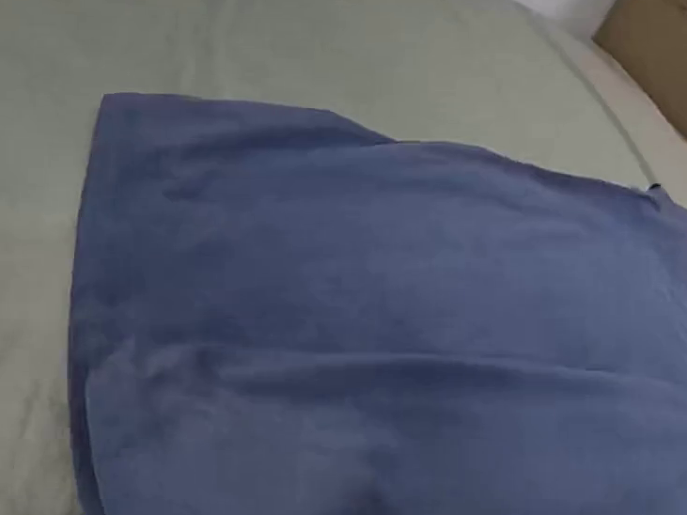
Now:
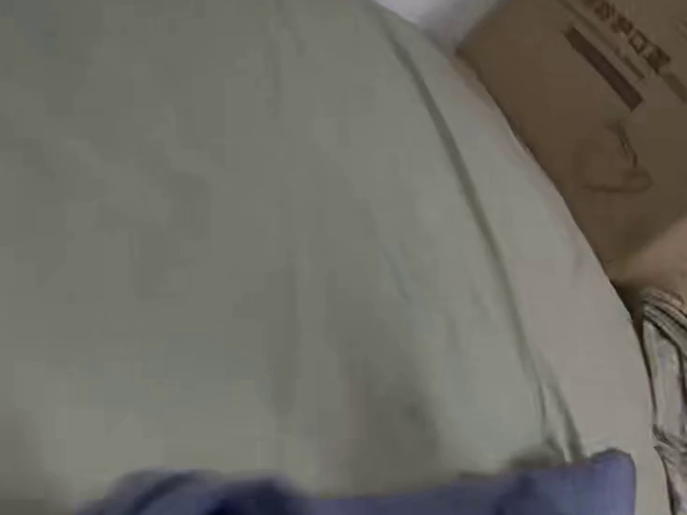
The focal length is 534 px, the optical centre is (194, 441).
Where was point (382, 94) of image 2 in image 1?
[572, 108]
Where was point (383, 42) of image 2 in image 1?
[549, 52]
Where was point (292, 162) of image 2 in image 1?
hidden
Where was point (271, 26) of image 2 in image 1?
[478, 58]
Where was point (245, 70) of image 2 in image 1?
[487, 106]
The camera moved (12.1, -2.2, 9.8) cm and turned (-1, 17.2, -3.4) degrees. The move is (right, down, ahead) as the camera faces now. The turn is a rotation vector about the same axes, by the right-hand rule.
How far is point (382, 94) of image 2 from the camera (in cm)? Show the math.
Match in image 1: (572, 108)
Lens distortion: too large to triangulate
Depth by eye ~ 43.9 cm
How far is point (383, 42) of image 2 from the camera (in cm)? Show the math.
Match in image 1: (549, 52)
Lens distortion: too large to triangulate
Depth by eye ~ 55.4 cm
